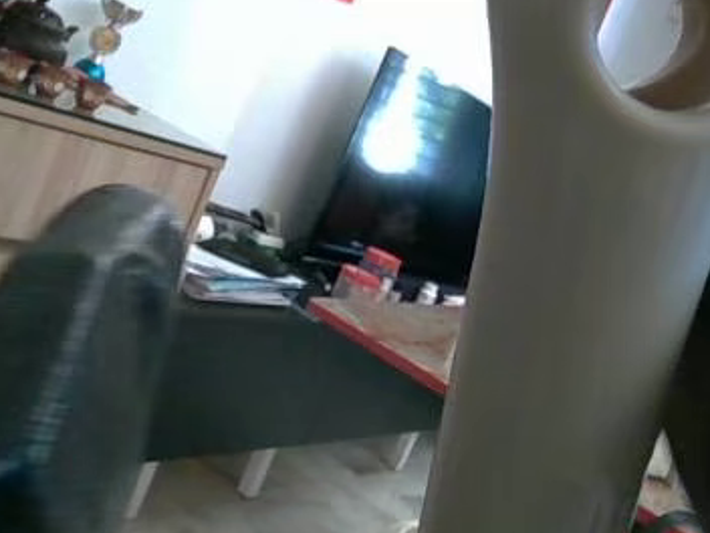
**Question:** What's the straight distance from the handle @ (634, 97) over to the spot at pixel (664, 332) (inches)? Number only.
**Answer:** 0.9

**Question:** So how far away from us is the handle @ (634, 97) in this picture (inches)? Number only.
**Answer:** 2.8

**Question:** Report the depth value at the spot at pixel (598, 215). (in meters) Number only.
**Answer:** 0.072

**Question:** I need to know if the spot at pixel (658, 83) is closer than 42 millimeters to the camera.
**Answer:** no

